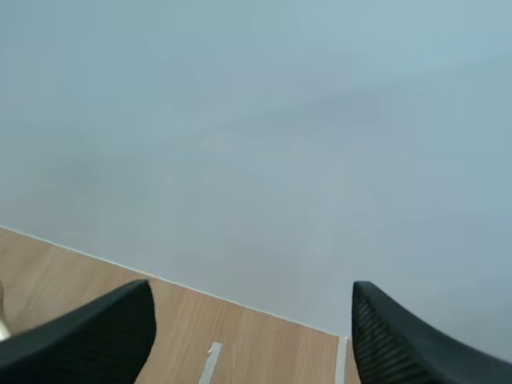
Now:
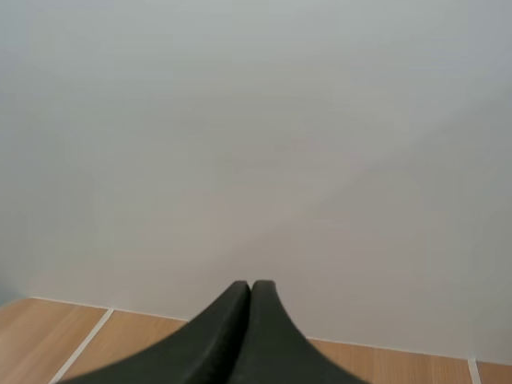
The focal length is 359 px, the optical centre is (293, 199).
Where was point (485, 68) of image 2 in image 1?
[506, 18]
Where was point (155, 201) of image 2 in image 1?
out of view
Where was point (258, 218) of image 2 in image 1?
[117, 135]
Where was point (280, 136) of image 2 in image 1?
[162, 20]
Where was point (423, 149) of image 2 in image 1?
[371, 111]
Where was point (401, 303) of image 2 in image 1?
[287, 276]
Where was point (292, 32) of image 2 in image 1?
out of view
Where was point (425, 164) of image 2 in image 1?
[367, 132]
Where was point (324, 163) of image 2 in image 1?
[226, 86]
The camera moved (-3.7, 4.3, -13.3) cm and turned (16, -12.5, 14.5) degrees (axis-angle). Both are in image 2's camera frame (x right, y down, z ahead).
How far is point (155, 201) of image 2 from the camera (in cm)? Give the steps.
Same point in image 1: out of view, so can't triangulate
Estimated depth ~ 50.1 cm
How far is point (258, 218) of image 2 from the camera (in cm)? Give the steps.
Same point in image 1: (117, 135)
Lens distortion: small
Without the rotation = (117, 135) rotated by (-16, 12.5, -14.5) degrees = (208, 270)
Disparity in y = 270 - 218 = 52 px
Pixels from centre = 270 - 199 = 71 px
Depth = (focal length * move down - pixels from centre * move ahead) / disparity = (359 * 4.3 - 71 * (-13.3)) / 52 = (1543.7 - (-944.3)) / 52 = 2488 / 52 = 47.8 cm
